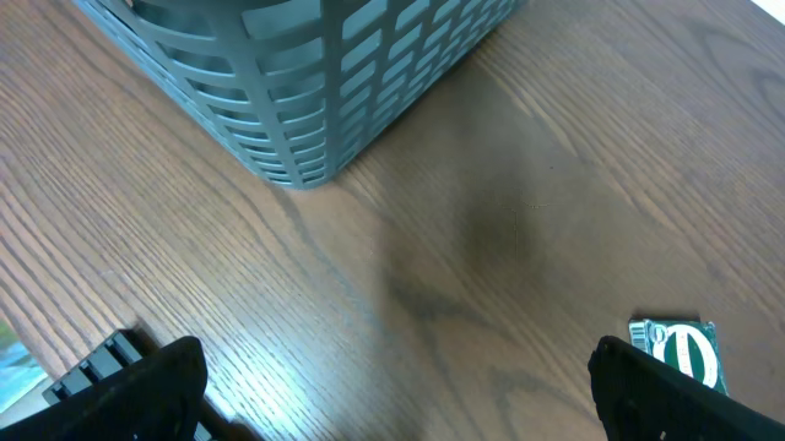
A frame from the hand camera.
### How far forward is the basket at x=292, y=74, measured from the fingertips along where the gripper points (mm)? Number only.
100

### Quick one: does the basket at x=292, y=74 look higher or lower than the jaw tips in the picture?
higher

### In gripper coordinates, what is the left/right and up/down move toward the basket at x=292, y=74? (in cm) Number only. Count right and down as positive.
(-4.1, -5.5)

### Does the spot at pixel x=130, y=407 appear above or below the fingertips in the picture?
below

